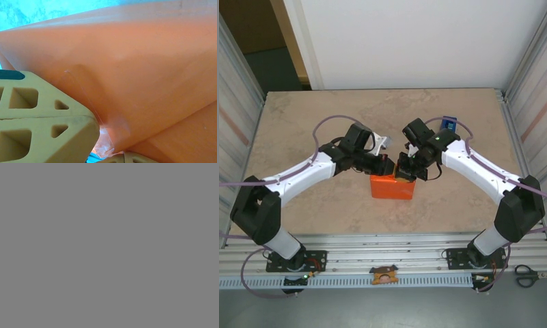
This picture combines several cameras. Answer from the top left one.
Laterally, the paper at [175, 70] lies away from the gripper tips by 0.015 metres right.
